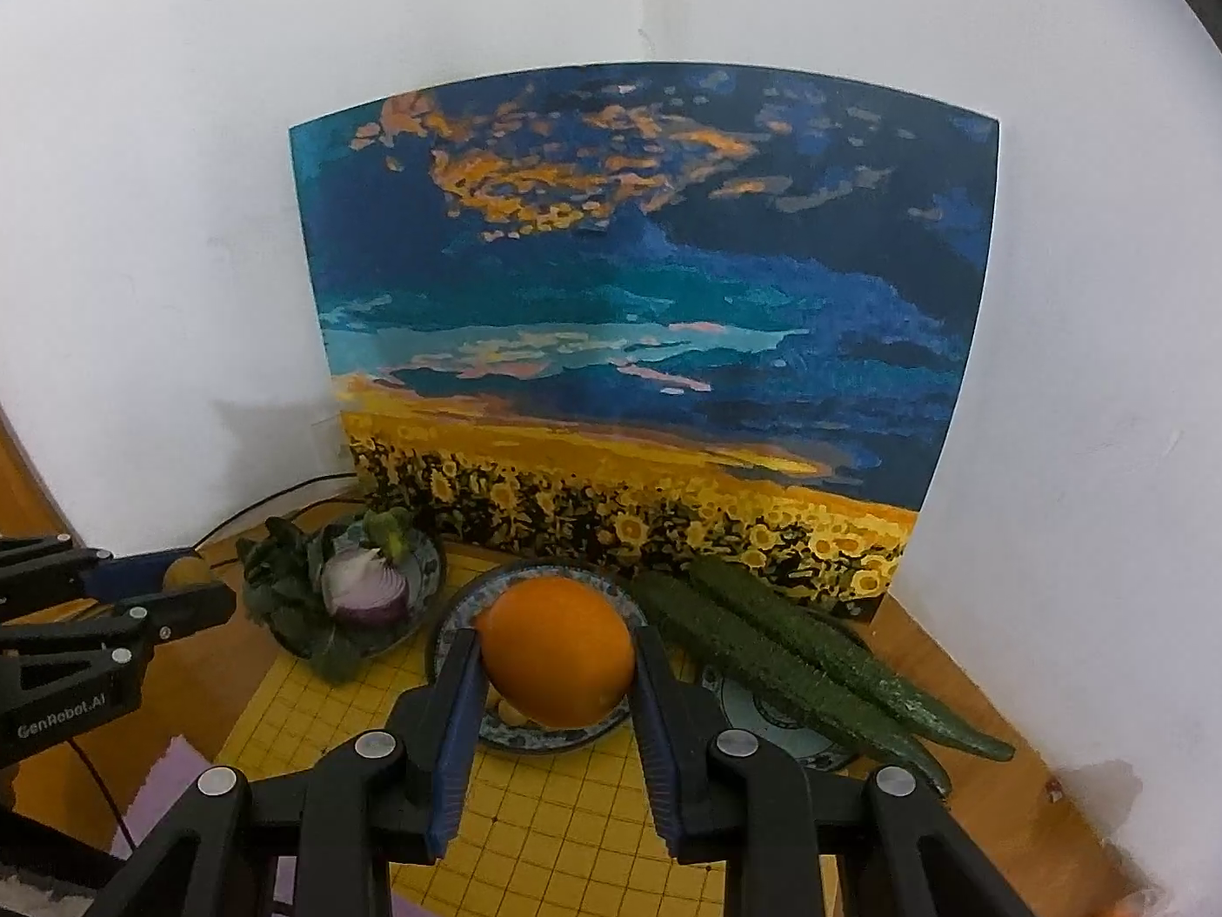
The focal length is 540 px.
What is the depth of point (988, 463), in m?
0.273
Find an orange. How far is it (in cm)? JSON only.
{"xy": [556, 645], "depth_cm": 10.0}
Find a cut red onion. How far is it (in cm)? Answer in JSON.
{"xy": [363, 590], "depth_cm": 39.1}
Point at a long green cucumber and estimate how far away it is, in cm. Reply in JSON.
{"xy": [686, 618], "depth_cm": 35.5}
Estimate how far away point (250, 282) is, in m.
0.407
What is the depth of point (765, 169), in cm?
23.9
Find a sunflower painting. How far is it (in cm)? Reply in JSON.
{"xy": [633, 315], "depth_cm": 32.1}
